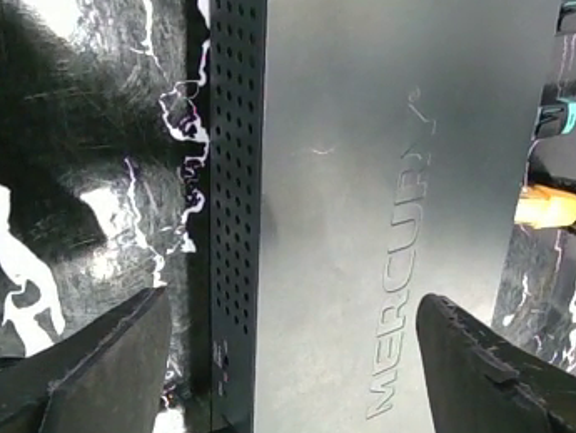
From the look of it, the spot at <254, 243> is 15.7 centimeters from the camera.
The scene depth at the spot at <137, 239> is 16.6 centimeters.
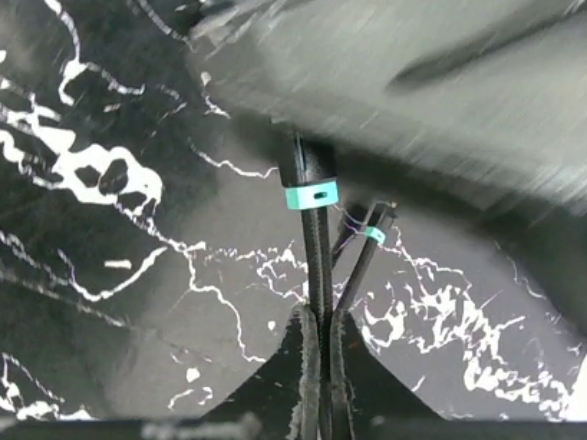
From the look of it, the spot at <416, 45> is 9.6 centimeters from the camera.
The scene depth at the spot at <118, 125> is 23.3 centimeters.
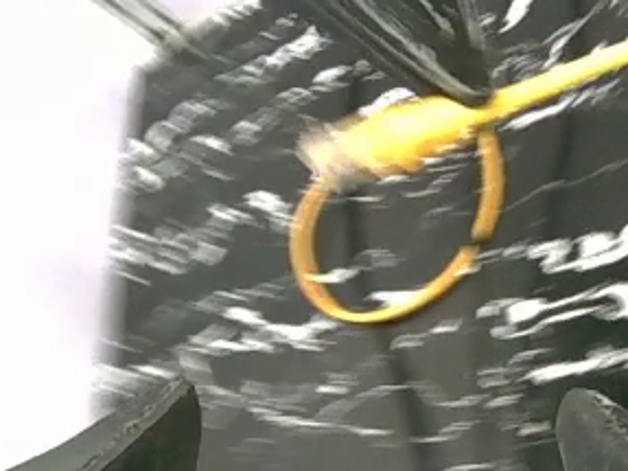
From the look of it, the spot at <314, 447> is 62.5 centimeters from the camera.
The scene depth at the spot at <18, 16> is 89.8 centimeters.
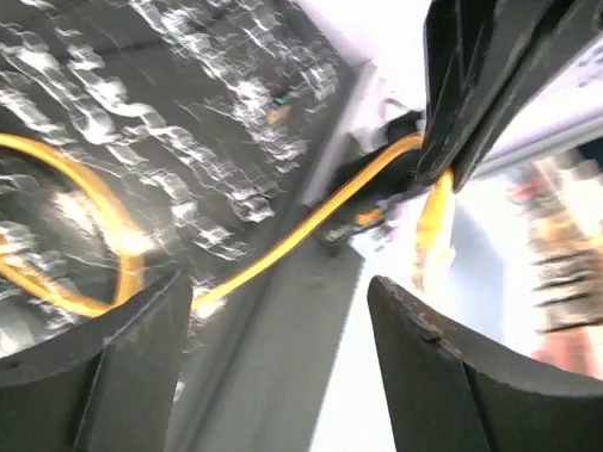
From the look of it, the spot at <499, 211> is 104.0 centimeters from the camera.
The scene depth at the spot at <167, 61> is 48.6 centimeters.
